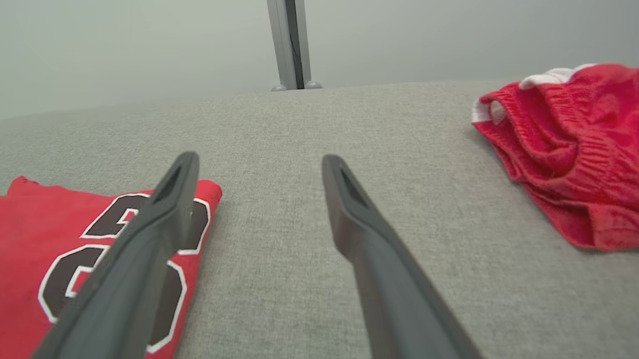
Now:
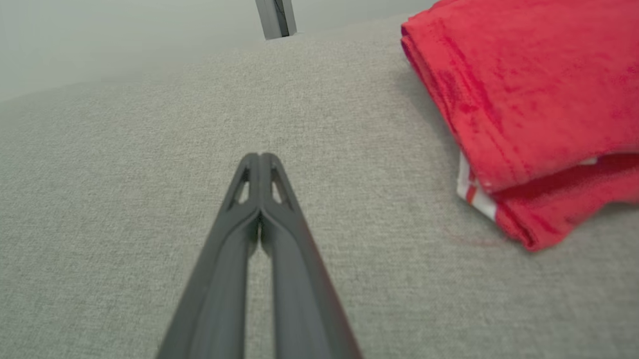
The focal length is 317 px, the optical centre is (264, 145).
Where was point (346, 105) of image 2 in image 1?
[363, 172]
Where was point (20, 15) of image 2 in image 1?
[48, 34]
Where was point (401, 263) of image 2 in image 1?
hidden
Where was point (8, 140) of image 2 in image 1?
[24, 161]
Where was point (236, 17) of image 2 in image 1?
[255, 60]
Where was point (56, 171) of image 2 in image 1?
hidden
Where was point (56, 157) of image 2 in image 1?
[72, 186]
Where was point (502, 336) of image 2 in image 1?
out of view
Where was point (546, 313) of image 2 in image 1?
out of view
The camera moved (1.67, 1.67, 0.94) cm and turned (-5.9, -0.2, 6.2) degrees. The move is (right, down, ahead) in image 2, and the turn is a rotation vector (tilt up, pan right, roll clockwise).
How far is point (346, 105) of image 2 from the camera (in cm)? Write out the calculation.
Same point in image 1: (363, 172)
Lens distortion: small
With the camera's turn undone = (363, 172) rotated by (5.9, 0.2, -6.2) degrees = (365, 128)
Parallax in y = 128 - 105 = 23 px
Pixels from centre = 128 - 145 = -17 px
Depth = (focal length · move down - pixels from centre · move ahead) / parallax = (317 · 1.67 - (-17) · 0.94) / 23 = (529.39 - (-15.98)) / 23 = 545.37 / 23 = 23.7 cm
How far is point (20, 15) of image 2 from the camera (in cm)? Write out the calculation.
Same point in image 1: (48, 34)
Lens distortion: too large to triangulate
Estimated depth ≈ 72.9 cm
